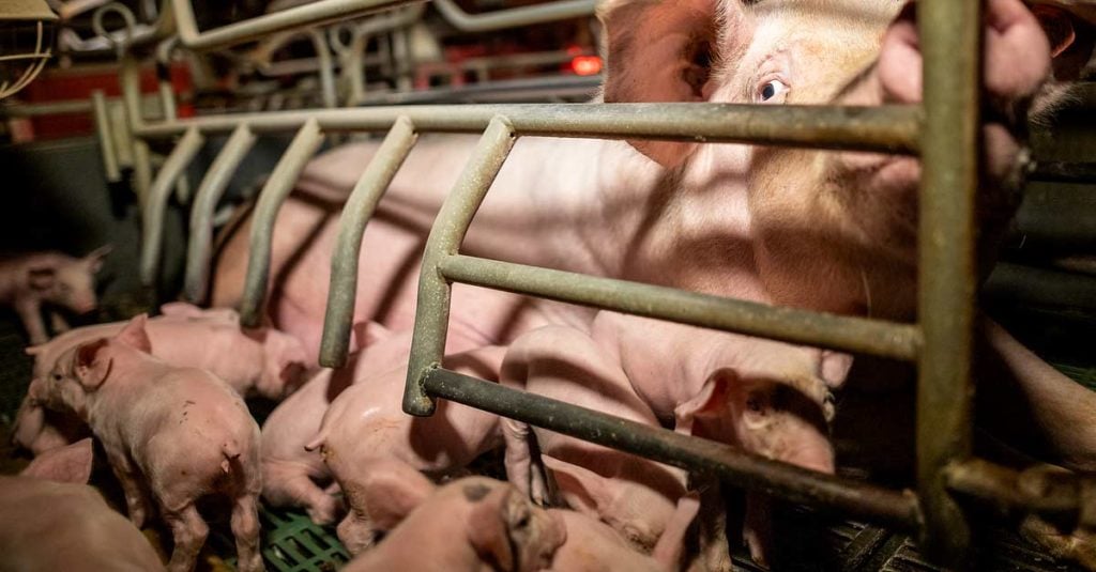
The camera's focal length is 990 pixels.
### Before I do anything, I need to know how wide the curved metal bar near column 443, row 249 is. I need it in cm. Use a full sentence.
The breadth of the curved metal bar near column 443, row 249 is about 3.1 centimetres.

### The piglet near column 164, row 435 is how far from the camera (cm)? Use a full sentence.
From the viewpoint of this photo, the piglet near column 164, row 435 is 108.9 centimetres away.

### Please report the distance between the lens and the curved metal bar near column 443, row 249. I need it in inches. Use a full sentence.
The camera sees the curved metal bar near column 443, row 249 at a depth of 39.1 inches.

